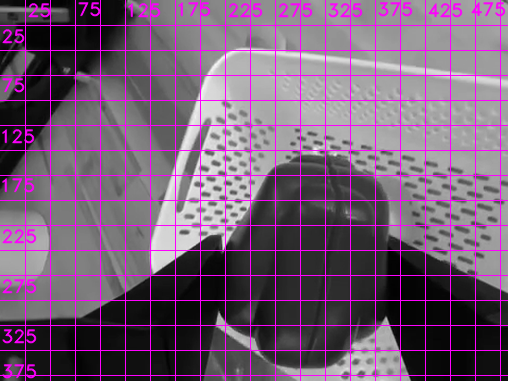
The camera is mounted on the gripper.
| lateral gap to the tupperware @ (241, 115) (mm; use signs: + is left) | 30 |
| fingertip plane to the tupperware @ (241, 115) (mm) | 143 |
